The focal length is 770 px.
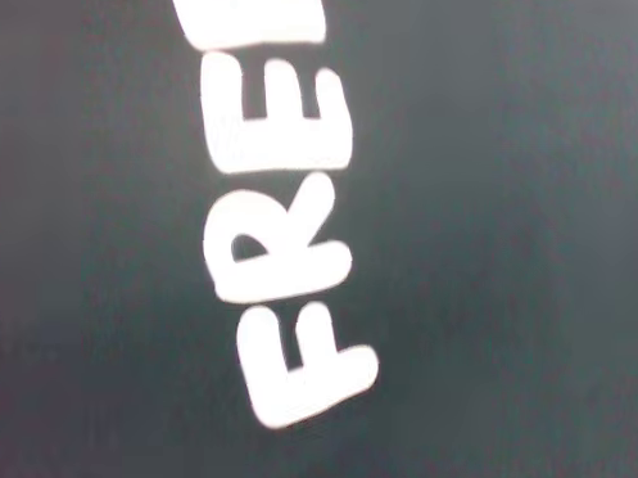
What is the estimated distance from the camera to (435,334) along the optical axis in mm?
273

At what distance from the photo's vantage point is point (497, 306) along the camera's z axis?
29.2 centimetres

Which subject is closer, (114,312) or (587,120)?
(114,312)

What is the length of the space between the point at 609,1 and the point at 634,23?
0.74 inches

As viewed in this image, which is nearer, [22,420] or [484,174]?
[22,420]

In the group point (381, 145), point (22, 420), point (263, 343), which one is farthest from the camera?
point (381, 145)

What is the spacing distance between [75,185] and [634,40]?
0.902ft

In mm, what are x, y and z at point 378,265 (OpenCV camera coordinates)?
(20, 9, 266)

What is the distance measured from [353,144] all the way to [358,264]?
42 millimetres

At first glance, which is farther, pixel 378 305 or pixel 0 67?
pixel 378 305

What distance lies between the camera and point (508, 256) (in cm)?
30.0

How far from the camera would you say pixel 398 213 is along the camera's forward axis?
27.4 cm

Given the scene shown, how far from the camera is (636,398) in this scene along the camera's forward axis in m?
0.325

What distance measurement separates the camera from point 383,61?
11.18 inches

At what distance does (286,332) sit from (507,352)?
0.312 feet

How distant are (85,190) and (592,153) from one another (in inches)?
8.67

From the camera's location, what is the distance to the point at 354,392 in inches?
9.89

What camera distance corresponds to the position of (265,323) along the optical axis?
0.783 feet

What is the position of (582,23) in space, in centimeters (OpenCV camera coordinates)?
(11.7, -9.6, 35.0)

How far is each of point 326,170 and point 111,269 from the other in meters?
0.081

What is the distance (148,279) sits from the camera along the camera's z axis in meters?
0.222

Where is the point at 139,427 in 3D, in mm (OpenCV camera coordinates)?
(-49, 51, 213)

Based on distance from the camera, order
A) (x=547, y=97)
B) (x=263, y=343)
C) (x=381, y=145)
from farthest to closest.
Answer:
(x=547, y=97), (x=381, y=145), (x=263, y=343)
